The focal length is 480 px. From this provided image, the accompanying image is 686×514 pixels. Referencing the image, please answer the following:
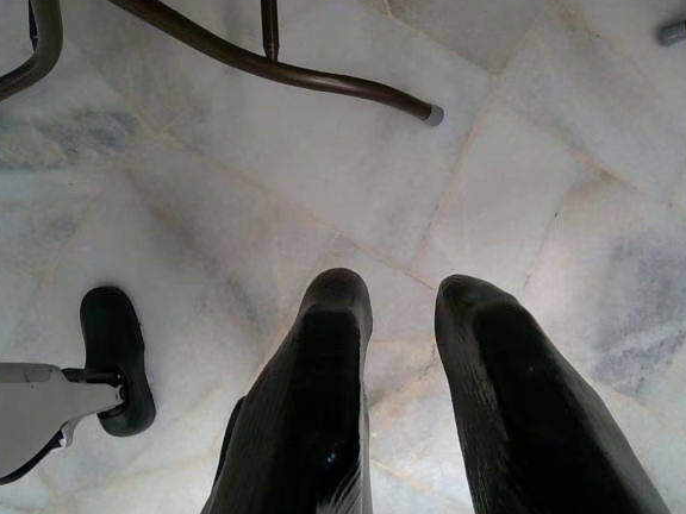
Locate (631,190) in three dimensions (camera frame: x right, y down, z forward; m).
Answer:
(0.401, -0.092, 0.654)

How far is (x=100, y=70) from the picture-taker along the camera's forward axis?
2.180 ft

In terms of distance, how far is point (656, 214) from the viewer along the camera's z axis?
2.137 ft

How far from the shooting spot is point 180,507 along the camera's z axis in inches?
25.31

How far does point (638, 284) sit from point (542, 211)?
0.544 ft

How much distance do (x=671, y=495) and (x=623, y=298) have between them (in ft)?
0.889

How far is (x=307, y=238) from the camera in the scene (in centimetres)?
65.5

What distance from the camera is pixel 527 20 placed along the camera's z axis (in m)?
0.666

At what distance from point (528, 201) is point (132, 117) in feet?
1.821

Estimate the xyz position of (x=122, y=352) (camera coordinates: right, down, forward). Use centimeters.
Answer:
(-27.8, 12.1, 61.2)

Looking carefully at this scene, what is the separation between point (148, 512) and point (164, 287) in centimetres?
29.8

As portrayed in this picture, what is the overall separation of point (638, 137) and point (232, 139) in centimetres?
56.4

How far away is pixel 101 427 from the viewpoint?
0.651 m

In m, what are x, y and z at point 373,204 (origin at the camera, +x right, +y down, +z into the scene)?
(0.042, -0.072, 0.657)

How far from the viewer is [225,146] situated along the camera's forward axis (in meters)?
0.659

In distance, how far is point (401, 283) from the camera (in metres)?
0.652

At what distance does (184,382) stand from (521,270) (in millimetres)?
480

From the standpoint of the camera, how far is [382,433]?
2.104 ft
